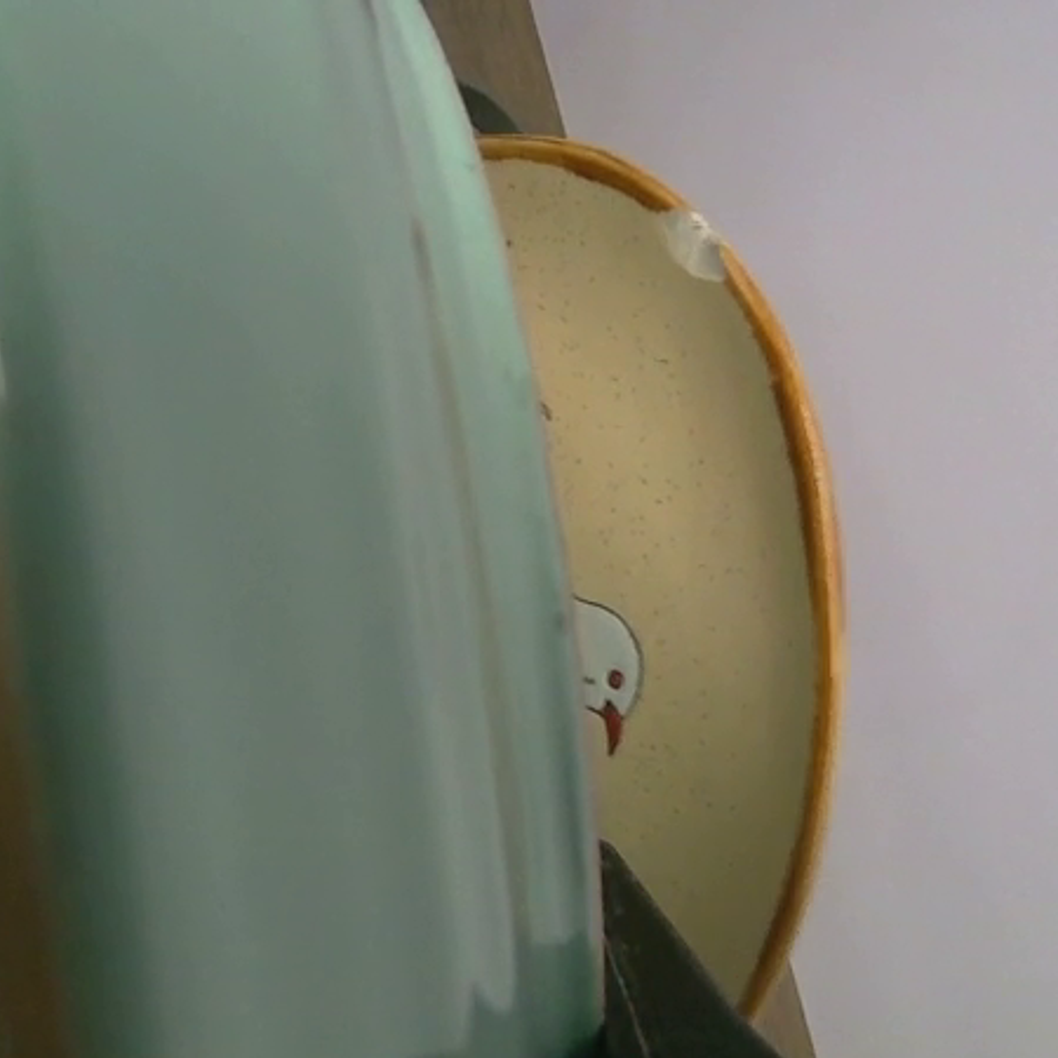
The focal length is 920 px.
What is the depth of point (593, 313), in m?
0.163
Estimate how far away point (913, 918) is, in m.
0.390
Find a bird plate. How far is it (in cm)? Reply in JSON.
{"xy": [711, 541], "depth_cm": 14.9}
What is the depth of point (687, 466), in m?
0.153
